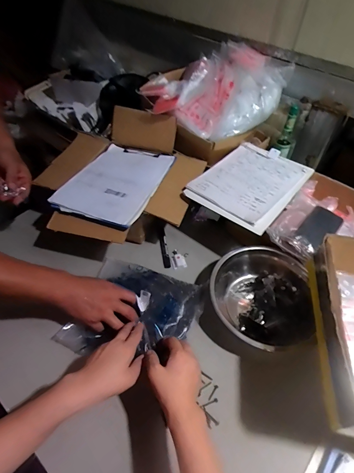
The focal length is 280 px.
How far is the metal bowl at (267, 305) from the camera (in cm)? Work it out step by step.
Opposite edges: (210, 299), (311, 299)
Actual size ≈ 22.6 cm
Apparent size = 311 - 210 = 101 px
Depth = focal length × actual size / apparent size = 280 × 22.6 / 101 = 62.7 cm
